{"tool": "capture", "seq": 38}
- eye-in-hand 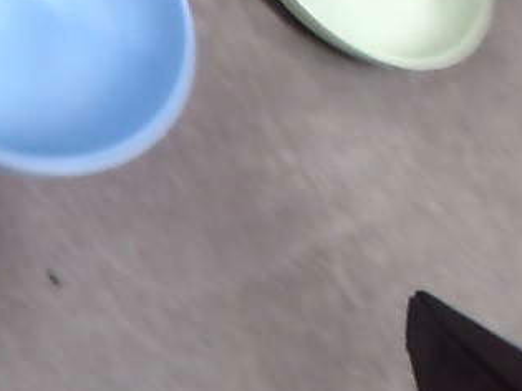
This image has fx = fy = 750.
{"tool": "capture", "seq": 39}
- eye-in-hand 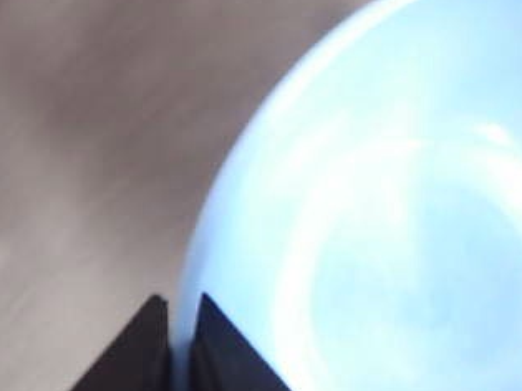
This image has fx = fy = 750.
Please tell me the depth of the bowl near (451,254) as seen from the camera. 0.169 m
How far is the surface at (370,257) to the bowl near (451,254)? 0.018 m
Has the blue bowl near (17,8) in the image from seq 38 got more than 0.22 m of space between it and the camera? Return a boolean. true
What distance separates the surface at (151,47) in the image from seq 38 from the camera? 0.326 m
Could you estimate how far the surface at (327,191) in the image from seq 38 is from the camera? 0.411 m
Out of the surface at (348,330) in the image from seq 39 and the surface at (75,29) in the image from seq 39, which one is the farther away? the surface at (75,29) in the image from seq 39
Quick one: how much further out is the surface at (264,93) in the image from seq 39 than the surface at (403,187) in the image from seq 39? 0.139 m
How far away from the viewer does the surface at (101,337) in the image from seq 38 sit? 0.317 m
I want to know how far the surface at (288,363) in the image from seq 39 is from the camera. 0.157 m
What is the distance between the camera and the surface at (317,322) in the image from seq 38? 0.383 m
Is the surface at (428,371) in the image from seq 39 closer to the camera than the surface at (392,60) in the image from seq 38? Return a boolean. true
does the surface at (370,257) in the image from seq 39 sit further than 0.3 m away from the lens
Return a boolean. false
